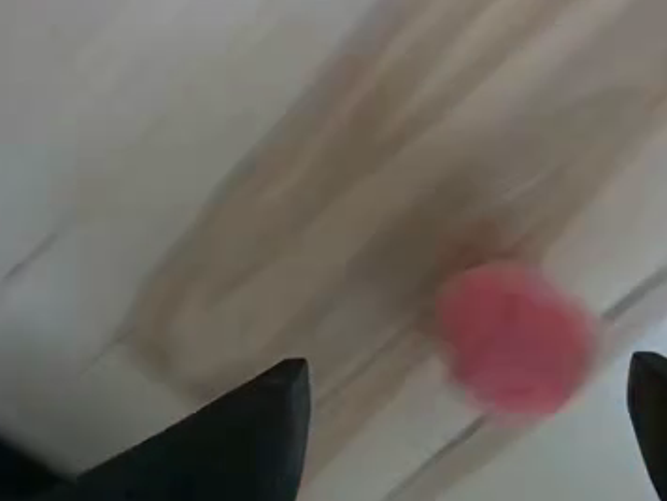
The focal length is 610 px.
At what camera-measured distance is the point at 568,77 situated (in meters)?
0.111

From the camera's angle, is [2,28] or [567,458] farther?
[567,458]

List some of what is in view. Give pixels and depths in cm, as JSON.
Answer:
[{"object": "blurred pink berry", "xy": [514, 335], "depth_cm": 11.2}, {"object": "table", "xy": [88, 103], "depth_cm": 11.1}]

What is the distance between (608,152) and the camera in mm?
116

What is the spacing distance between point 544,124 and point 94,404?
10.8cm

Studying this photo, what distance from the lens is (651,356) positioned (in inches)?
3.90

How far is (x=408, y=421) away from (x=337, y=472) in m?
0.021

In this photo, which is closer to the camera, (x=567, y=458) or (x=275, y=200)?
(x=275, y=200)

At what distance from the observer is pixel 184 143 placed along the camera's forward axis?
0.114m

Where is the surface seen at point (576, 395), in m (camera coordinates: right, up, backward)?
(0.057, -0.034, -0.134)

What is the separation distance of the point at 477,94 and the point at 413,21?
0.017 meters

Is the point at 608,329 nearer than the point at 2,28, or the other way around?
the point at 2,28

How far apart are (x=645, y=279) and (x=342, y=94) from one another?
0.250ft

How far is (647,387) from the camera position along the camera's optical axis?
92 mm

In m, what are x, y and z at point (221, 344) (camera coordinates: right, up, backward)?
(-0.023, -0.020, -0.128)

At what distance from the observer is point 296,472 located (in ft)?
0.316

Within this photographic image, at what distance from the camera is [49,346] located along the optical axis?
4.98 inches

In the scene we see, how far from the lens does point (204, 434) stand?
7.6 centimetres
